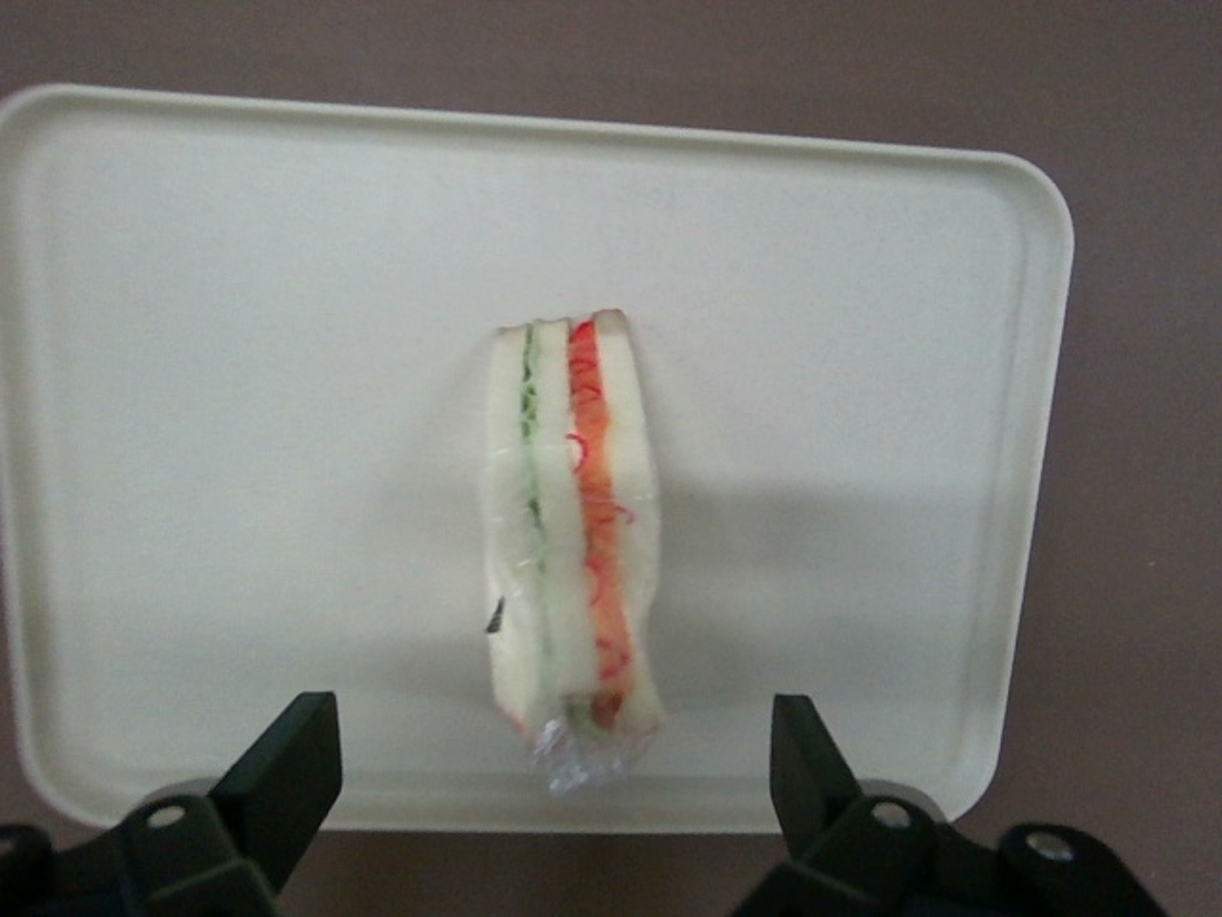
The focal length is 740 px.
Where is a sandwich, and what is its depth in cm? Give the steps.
Position in the image: (571, 537)
Edge pixels: (565, 319), (579, 781)
Apparent span = sqrt((579 - 565)^2 + (781 - 319)^2) = 462 px
Physical span: about 15.5 cm
Depth = focal length * physical span / apparent span = 740 * 15.5 / 462 = 24.8 cm
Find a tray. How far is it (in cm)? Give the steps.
Position in the image: (230, 383)
Edge pixels: (526, 829), (537, 120)
Apparent span = sqrt((537 - 526)^2 + (829 - 120)^2) = 709 px
Physical span: about 26.9 cm
Depth = focal length * physical span / apparent span = 740 * 26.9 / 709 = 28.1 cm
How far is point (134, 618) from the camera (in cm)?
27.5
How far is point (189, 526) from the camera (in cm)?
27.1
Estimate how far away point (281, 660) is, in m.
0.281
